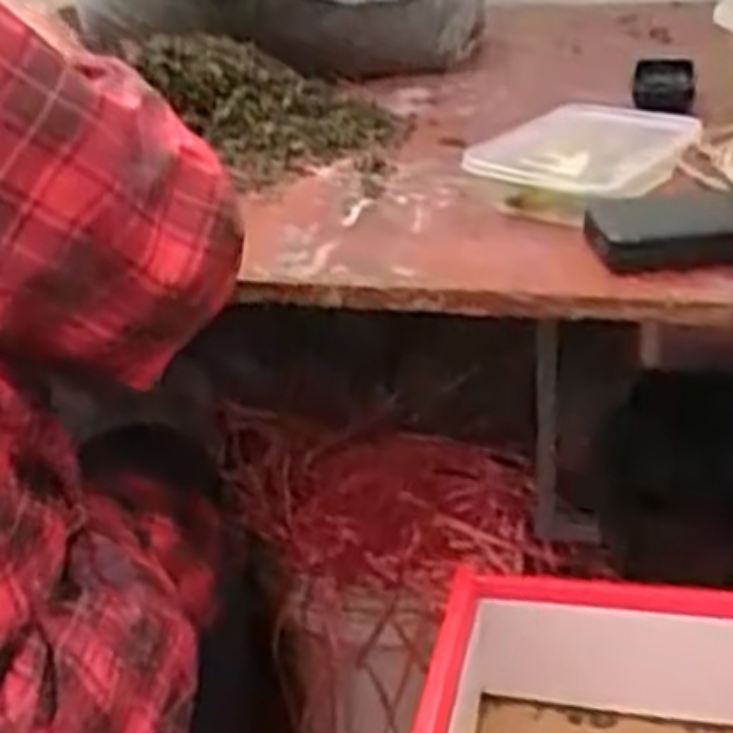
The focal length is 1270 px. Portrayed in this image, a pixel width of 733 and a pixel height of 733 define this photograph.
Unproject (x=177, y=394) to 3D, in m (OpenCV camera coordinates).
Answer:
(-0.171, 0.026, 1.148)

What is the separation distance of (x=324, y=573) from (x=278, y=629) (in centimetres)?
9.8

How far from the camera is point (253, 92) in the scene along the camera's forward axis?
1.021m

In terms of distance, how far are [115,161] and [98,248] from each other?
41mm

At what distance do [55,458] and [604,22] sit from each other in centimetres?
81.3

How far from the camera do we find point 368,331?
1138mm

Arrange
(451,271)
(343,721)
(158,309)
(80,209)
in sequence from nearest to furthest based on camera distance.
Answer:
1. (80,209)
2. (158,309)
3. (451,271)
4. (343,721)

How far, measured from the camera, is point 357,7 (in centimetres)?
107.1

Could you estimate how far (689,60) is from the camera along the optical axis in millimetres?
1052

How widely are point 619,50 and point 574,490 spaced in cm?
44.6

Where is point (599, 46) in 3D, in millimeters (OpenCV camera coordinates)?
(219, -300, 1205)

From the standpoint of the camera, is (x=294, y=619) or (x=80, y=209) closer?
(x=80, y=209)

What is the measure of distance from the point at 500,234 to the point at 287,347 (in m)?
0.412

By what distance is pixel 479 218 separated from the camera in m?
0.851

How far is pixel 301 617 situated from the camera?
3.737ft

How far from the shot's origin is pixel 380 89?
1.089m

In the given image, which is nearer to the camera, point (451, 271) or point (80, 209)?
point (80, 209)

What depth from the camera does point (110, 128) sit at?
595 millimetres

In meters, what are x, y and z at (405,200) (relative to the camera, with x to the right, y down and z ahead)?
(0.026, -0.113, 0.869)

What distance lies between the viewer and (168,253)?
2.075ft

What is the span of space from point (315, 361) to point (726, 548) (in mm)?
408

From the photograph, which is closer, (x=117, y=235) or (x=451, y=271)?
(x=117, y=235)

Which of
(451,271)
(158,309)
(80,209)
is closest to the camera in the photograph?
(80,209)
